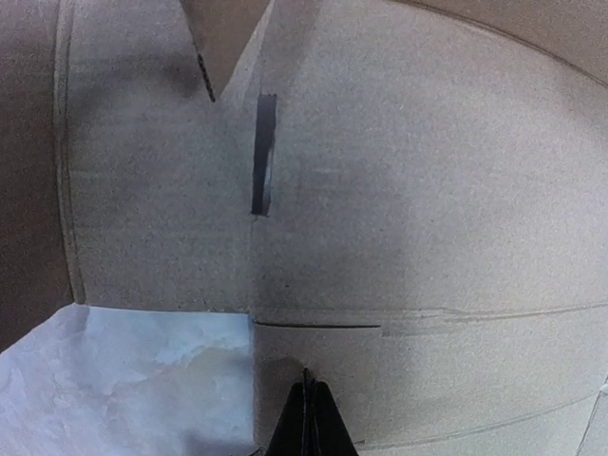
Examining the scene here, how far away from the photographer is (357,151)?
9.0cm

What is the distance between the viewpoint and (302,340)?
0.096 metres

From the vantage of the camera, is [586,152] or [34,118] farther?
[586,152]

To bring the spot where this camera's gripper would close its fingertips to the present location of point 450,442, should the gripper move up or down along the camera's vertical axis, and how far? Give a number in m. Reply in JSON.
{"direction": "down", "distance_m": 0.032}

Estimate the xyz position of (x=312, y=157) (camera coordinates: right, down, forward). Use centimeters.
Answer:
(0.2, -1.9, 8.9)

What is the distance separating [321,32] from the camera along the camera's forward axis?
0.279 ft

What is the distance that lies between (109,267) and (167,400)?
1.88 inches

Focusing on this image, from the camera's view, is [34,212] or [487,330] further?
[487,330]

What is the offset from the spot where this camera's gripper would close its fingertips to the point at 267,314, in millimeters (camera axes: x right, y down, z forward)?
(-12, -26, 0)

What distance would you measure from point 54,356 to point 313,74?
12.8cm

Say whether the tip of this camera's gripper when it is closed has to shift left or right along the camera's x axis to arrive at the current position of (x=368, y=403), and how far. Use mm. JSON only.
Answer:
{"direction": "right", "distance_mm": 20}

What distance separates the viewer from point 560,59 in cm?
9.2

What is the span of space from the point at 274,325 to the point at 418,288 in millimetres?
45

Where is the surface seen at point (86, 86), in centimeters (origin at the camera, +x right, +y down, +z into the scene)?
(-6.6, -4.3, 8.1)

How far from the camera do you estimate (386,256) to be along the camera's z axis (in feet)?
0.311

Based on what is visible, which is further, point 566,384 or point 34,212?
point 566,384

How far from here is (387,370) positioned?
0.323 ft

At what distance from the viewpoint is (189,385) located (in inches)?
3.77

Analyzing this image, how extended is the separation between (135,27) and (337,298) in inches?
4.02

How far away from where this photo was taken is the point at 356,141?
0.295 feet

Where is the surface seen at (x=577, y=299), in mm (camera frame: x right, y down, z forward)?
(112, 29, 104)

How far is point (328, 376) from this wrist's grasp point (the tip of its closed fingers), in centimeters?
0.8

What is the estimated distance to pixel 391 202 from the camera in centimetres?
9.3

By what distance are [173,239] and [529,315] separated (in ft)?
0.405
